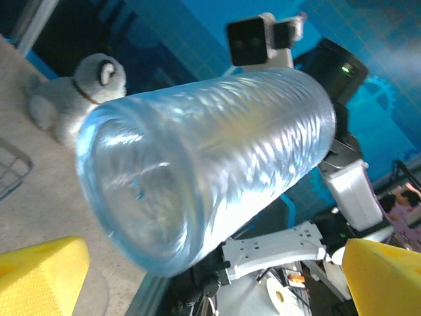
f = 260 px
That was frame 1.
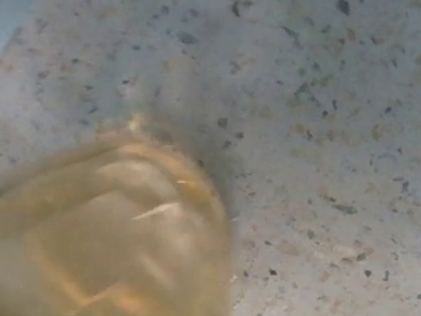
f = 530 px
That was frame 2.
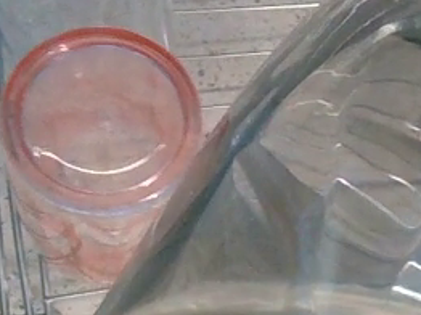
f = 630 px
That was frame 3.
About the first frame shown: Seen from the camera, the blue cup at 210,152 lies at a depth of 8.7 cm.
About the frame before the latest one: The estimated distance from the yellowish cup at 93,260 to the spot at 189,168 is 3.6 cm.
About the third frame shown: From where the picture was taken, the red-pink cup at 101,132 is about 20.3 cm away.
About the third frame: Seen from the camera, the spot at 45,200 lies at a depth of 19.9 cm.
